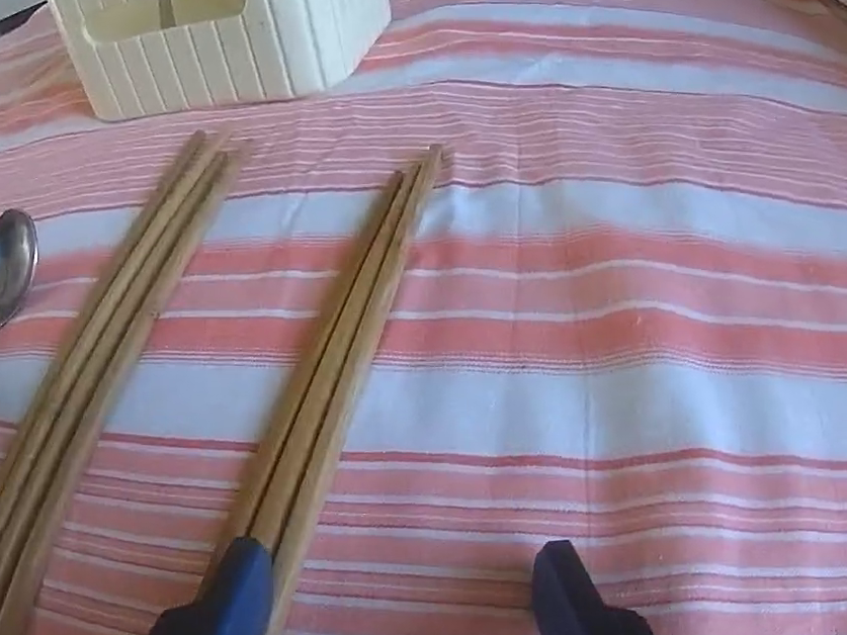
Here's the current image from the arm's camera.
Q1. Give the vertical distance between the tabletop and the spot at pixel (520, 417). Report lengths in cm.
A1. 0.0 centimetres

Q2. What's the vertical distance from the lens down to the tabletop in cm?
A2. 12.5 centimetres

